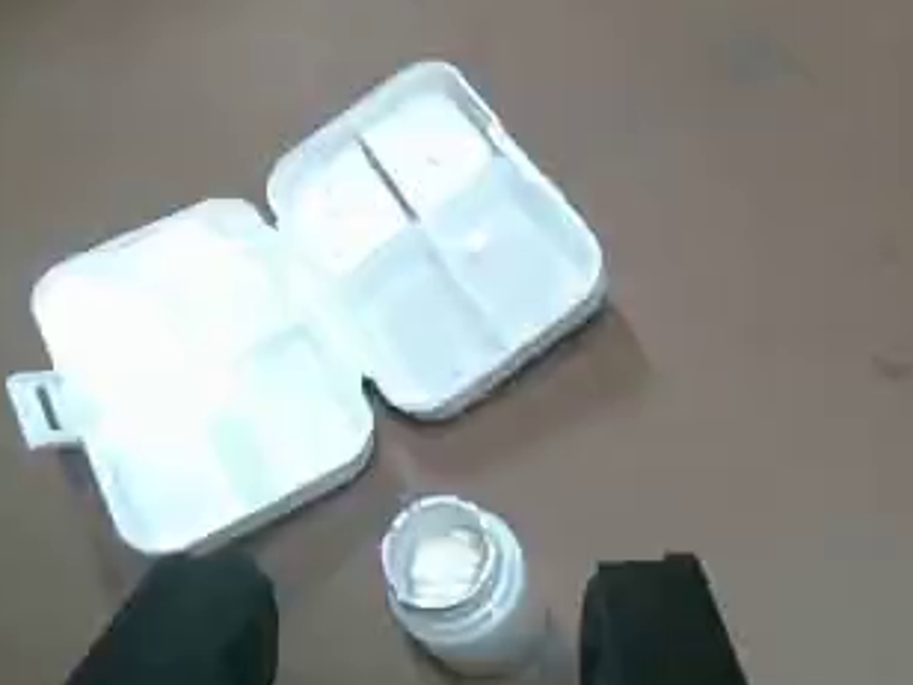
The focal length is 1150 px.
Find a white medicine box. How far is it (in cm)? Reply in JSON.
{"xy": [217, 339], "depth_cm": 34.7}
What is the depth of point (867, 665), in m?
0.277
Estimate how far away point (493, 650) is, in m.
0.275
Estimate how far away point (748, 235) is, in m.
0.350
